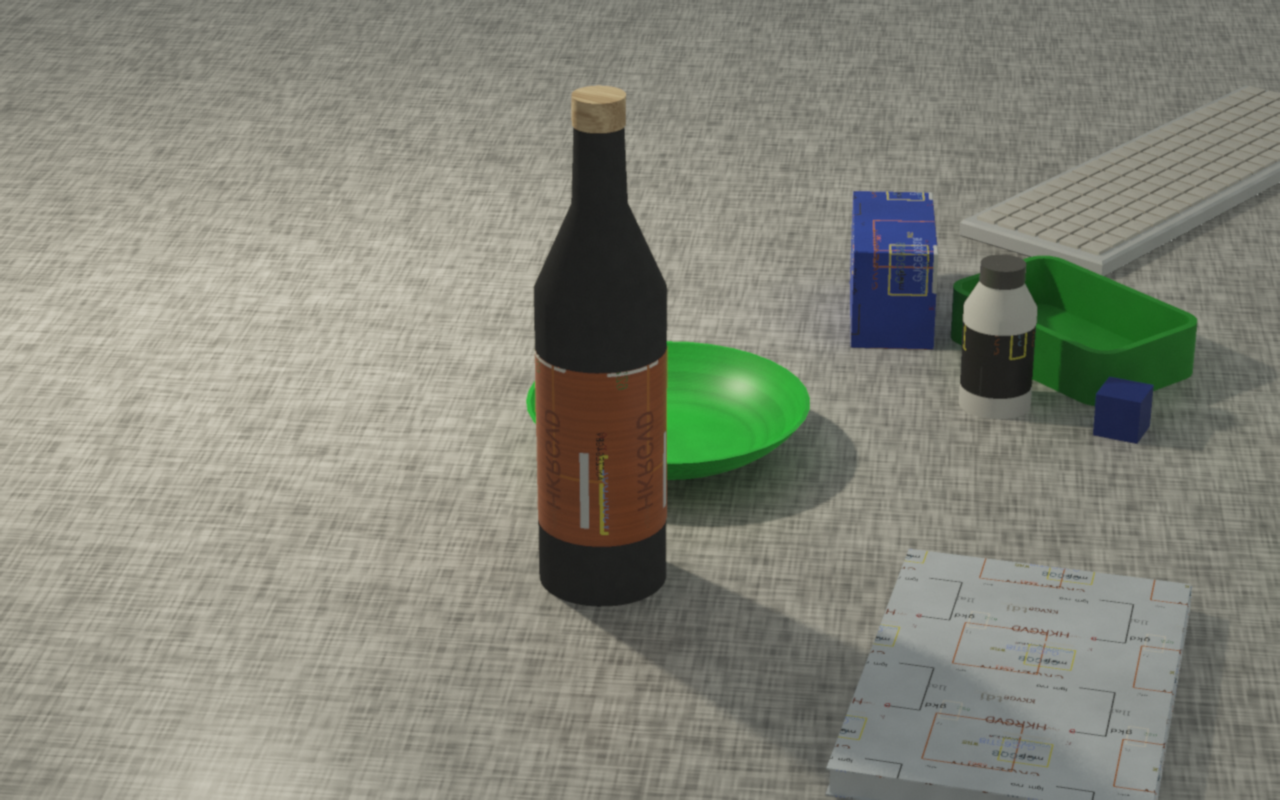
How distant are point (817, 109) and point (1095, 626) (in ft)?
3.055

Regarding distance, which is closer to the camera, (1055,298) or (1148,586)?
(1148,586)

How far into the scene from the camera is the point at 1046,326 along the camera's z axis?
6.265 feet

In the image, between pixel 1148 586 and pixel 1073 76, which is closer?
pixel 1148 586

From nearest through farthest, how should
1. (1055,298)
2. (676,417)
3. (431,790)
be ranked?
(431,790) < (676,417) < (1055,298)

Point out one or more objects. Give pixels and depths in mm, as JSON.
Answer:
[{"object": "tray", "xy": [1097, 327], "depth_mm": 1908}, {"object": "box", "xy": [893, 270], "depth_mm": 1855}]

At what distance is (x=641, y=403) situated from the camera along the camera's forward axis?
4.941 feet

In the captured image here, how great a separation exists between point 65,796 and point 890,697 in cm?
43.8

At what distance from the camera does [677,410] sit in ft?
5.850

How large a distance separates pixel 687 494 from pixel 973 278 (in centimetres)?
33.2

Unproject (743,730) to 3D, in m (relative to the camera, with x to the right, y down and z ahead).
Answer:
(0.056, 0.178, 1.434)

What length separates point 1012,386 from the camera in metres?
1.770

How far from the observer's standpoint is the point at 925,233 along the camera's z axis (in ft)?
6.171

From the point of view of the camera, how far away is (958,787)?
1.354 metres

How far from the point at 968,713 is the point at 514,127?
1012 mm

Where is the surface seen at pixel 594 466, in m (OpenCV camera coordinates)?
(-0.026, 0.038, 1.515)

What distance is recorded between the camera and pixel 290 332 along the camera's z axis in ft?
6.265

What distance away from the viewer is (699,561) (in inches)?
63.12
